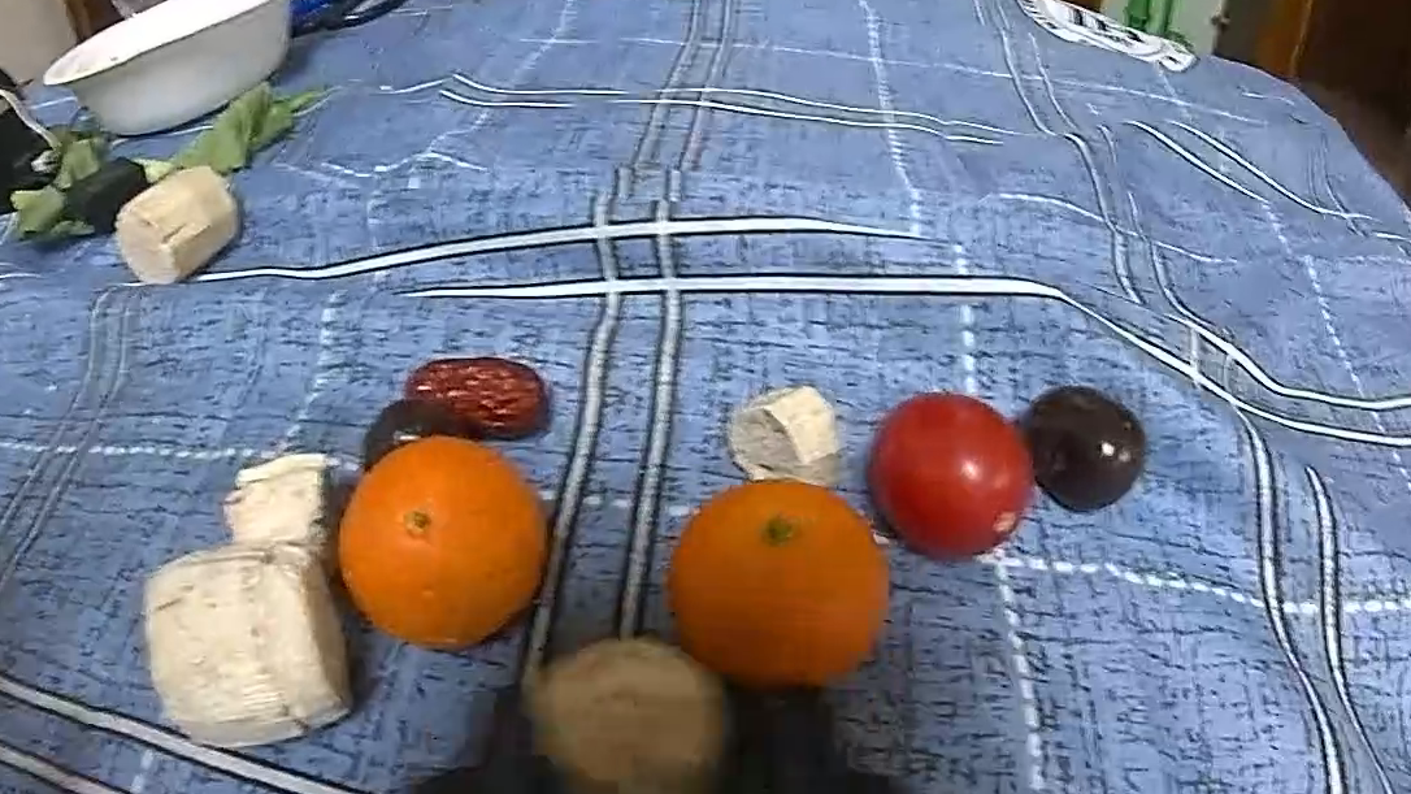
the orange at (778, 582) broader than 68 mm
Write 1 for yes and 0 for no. 0
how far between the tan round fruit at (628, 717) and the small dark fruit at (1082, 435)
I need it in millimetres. 106
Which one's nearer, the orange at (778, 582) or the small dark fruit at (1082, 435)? orange
